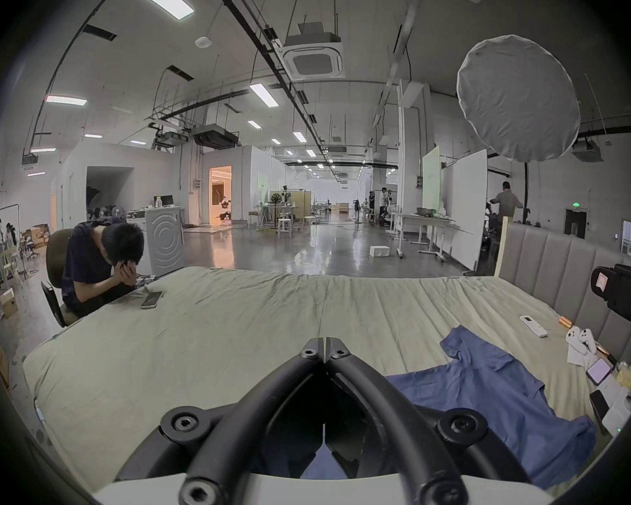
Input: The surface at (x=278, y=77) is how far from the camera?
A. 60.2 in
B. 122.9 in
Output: B. 122.9 in
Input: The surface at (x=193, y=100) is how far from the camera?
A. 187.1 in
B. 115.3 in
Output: A. 187.1 in
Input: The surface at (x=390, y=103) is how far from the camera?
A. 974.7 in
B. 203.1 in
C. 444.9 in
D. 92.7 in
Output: B. 203.1 in
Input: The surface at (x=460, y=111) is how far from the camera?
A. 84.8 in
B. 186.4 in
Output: B. 186.4 in
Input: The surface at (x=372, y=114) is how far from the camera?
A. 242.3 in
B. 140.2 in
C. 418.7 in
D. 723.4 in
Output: A. 242.3 in
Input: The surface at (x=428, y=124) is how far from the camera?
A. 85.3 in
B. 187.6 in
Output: B. 187.6 in
